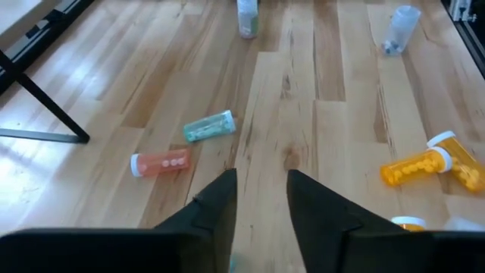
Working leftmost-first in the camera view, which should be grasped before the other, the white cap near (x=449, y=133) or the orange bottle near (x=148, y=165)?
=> The orange bottle
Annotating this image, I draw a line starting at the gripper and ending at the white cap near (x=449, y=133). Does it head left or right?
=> Right
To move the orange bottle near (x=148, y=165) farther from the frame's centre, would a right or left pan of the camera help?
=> Right
